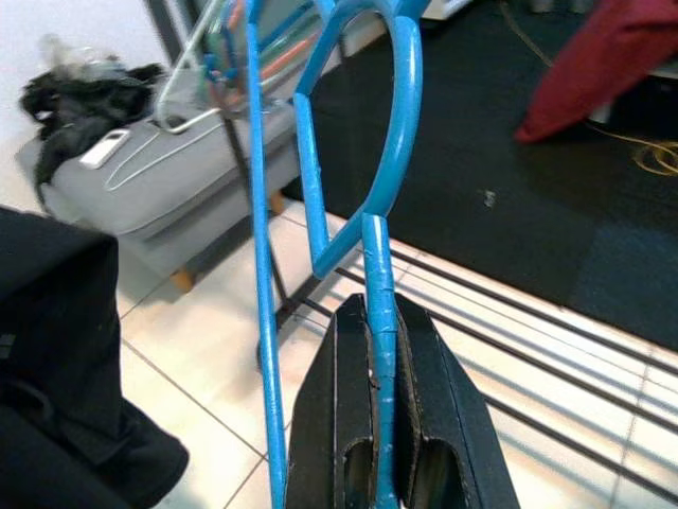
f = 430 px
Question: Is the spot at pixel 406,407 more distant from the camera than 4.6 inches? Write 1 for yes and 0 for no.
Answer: 0

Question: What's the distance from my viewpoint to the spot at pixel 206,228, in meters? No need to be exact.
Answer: 0.93 meters.

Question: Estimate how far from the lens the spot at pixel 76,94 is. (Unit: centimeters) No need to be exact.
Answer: 99 centimeters.

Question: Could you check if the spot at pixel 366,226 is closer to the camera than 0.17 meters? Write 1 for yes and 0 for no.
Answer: 1

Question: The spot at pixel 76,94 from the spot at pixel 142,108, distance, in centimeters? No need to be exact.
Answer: 14 centimeters.

